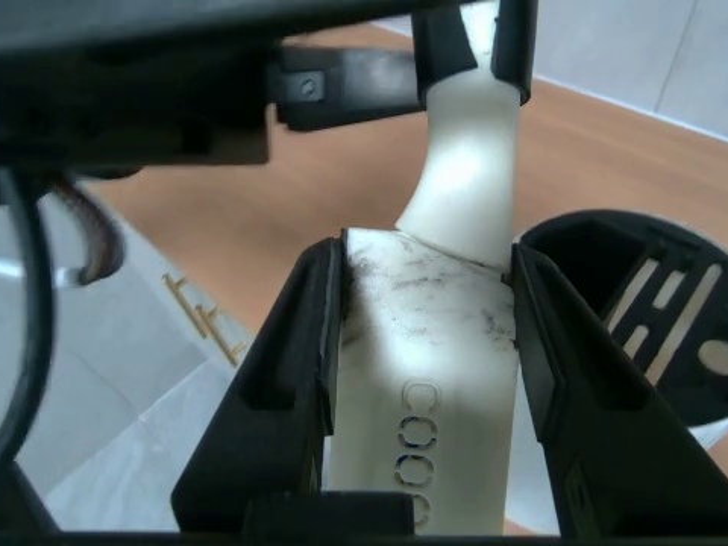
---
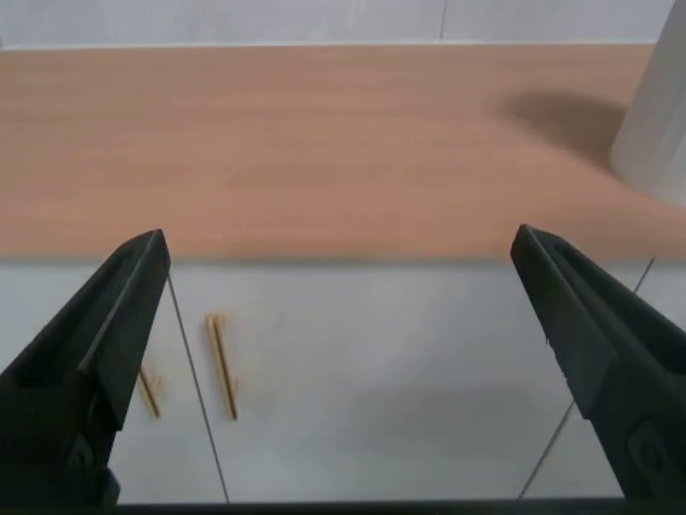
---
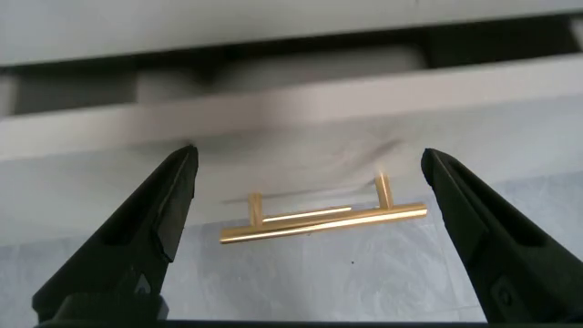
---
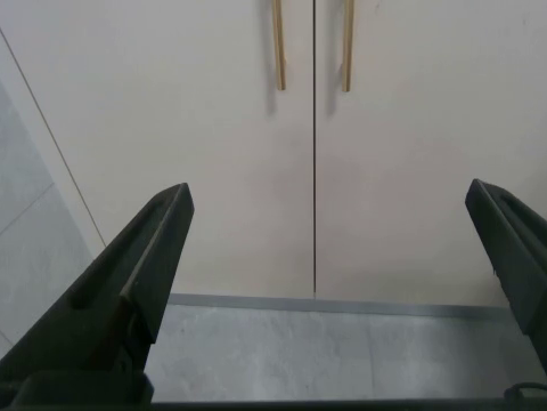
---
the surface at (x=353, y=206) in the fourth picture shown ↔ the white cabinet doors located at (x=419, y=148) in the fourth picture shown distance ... 14.3 cm.
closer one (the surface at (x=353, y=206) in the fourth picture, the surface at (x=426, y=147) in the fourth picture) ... The surface at (x=426, y=147) in the fourth picture.
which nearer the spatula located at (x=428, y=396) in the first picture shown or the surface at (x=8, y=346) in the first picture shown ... The spatula located at (x=428, y=396) in the first picture shown.
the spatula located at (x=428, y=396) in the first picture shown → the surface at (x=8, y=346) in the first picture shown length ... 112.9 cm.
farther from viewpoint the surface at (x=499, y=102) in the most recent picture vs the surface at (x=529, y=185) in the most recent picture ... The surface at (x=529, y=185) in the most recent picture.
